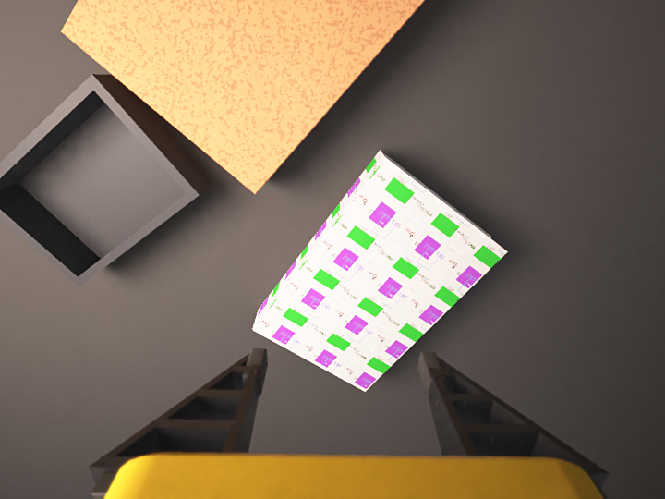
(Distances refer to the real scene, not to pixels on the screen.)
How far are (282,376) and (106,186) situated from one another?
27.1 cm

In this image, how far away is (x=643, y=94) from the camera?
303 millimetres

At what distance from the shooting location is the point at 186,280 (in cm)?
37.3

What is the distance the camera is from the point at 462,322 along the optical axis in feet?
1.305

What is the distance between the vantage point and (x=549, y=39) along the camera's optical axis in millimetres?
285

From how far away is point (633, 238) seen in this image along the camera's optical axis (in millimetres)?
358

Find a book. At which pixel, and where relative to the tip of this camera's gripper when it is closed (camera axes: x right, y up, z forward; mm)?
(376, 275), offset (36, 21, 182)

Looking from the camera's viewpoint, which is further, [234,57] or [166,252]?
[166,252]

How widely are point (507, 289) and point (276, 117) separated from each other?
0.287 meters

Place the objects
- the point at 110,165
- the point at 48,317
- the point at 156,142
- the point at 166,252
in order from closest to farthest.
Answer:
the point at 156,142, the point at 110,165, the point at 166,252, the point at 48,317

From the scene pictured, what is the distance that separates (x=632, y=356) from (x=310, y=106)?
1.490ft

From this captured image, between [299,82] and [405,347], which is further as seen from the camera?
[405,347]

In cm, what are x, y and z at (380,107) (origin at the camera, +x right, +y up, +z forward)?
(4.1, 11.9, 30.5)

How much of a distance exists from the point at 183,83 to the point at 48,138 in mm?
122

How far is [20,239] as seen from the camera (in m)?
0.352

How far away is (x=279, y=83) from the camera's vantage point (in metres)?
0.257

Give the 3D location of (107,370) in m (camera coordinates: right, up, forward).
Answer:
(-0.260, -0.140, 0.422)

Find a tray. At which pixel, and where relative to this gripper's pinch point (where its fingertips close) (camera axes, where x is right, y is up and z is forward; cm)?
(95, 178), offset (-21.6, 10.8, 17.5)

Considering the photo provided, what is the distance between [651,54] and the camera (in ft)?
0.952
